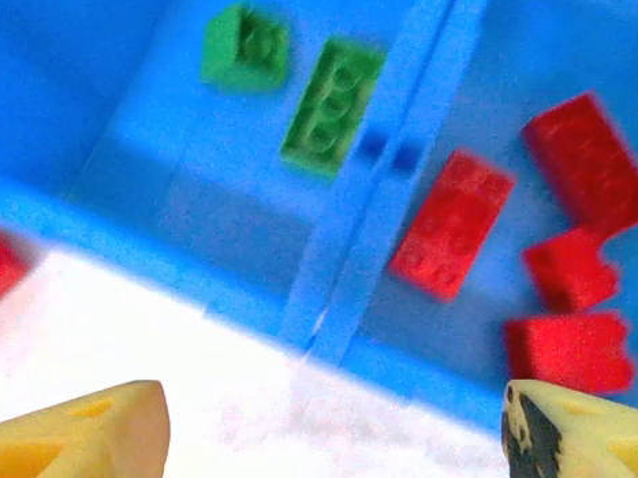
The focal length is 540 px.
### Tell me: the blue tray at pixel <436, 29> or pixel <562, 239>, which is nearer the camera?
The blue tray at pixel <436, 29>

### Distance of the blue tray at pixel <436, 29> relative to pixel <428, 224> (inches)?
3.8 inches

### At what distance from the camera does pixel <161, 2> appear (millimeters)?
265 millimeters

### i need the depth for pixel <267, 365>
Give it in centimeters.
25.4 centimeters

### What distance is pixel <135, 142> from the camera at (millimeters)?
270 millimeters

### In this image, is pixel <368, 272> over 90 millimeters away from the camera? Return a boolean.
True

